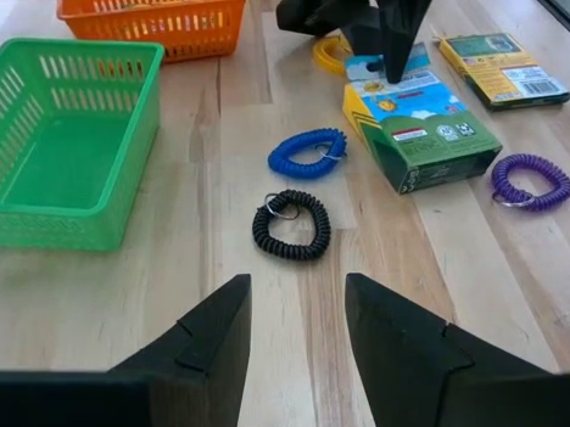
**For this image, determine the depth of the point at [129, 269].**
around 23.0 cm

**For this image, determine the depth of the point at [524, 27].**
around 43.0 cm

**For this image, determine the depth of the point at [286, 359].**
around 20.5 cm

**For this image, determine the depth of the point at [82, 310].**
around 21.2 cm

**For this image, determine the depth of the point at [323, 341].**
around 21.2 cm

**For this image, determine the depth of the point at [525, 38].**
around 41.6 cm

